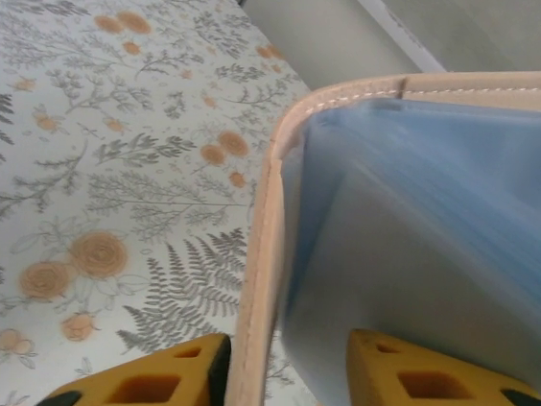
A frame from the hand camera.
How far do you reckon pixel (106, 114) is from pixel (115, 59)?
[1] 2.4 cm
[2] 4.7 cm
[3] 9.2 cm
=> [3] 9.2 cm
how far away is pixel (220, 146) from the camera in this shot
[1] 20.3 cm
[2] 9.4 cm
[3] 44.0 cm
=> [3] 44.0 cm
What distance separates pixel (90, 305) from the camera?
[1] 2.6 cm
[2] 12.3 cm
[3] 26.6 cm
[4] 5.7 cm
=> [3] 26.6 cm
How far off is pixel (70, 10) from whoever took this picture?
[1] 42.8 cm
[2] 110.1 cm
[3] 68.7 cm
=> [1] 42.8 cm
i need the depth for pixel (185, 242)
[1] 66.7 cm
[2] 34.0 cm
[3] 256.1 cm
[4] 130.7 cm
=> [2] 34.0 cm
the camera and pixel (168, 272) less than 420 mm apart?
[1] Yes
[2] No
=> [1] Yes
